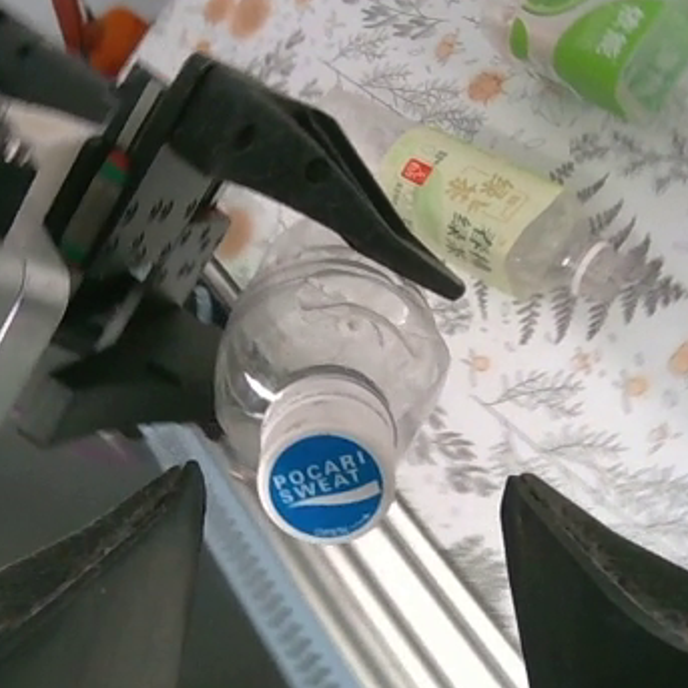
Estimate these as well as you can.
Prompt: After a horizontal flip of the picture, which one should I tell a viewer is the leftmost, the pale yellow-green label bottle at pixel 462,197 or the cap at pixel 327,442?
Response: the pale yellow-green label bottle

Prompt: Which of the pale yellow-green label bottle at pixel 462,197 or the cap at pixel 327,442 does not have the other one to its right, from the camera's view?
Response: the pale yellow-green label bottle

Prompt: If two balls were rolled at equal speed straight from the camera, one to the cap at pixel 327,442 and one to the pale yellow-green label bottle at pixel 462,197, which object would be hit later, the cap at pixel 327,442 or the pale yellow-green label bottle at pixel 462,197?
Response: the pale yellow-green label bottle

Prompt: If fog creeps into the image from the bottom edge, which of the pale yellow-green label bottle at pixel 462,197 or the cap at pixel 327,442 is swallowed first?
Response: the cap

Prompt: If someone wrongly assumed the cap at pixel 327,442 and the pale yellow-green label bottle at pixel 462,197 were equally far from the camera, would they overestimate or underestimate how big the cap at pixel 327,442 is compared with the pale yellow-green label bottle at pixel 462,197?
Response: overestimate

